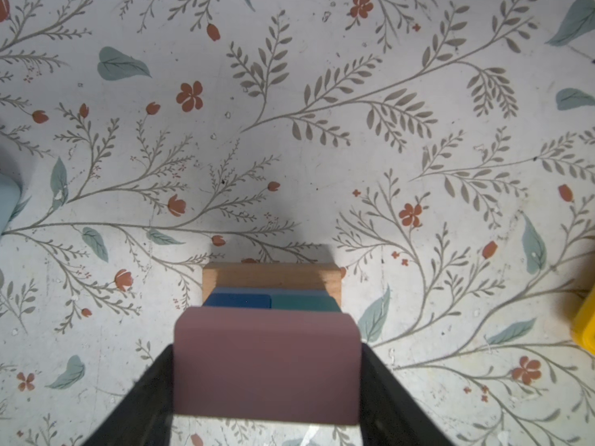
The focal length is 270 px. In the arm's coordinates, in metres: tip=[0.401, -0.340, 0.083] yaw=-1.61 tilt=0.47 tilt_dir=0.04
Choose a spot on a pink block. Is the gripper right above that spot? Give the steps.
Pink block: at (266, 376)
Where the gripper would land: (263, 361)
Error right in the image ≈ 0.001 m
Error up in the image ≈ 0.000 m
Image right, in the arm's axes = (cos(yaw), sin(yaw)) = (cos(-1.61), sin(-1.61)) = (-0.039, -0.999)
Image up, in the arm's axes = (-sin(yaw), cos(yaw)) = (0.999, -0.039)
Move = error right * image right + error up * image up = 0.001 * (-0.039, -0.999) + 0.000 * (0.999, -0.039) = (0.000, -0.001) m
New position = tip + move = (0.401, -0.340) + (0.000, -0.001) = (0.401, -0.341) m
Distance to move = sqrt(0.000^2 + (-0.001)^2) = 0.001 m
Lined up (within 0.02 m)? 0.001 < 0.02, so yes
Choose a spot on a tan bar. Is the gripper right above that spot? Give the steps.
Tan bar: at (272, 277)
Where the gripper would land: (263, 361)
Error right in the image ≈ 0.002 m
Error up in the image ≈ 0.014 m
Image right, in the arm's axes = (cos(yaw), sin(yaw)) = (cos(-1.61), sin(-1.61)) = (-0.039, -0.999)
Image up, in the arm's axes = (-sin(yaw), cos(yaw)) = (0.999, -0.039)
Move = error right * image right + error up * image up = 0.002 * (-0.039, -0.999) + 0.014 * (0.999, -0.039) = (0.014, -0.003) m
New position = tip + move = (0.401, -0.340) + (0.014, -0.003) = (0.415, -0.343) m
Distance to move = sqrt(0.014^2 + (-0.003)^2) = 0.014 m
Lined up (within 0.02 m)? 0.014 < 0.02, so yes
